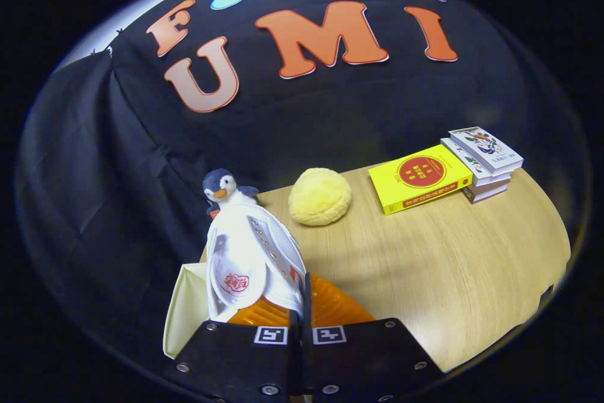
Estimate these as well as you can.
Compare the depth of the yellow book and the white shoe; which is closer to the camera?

the white shoe

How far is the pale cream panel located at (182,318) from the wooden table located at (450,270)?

~536 mm

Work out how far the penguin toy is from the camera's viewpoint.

~515 mm

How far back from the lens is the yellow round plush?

~457 mm

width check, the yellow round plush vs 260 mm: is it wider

no

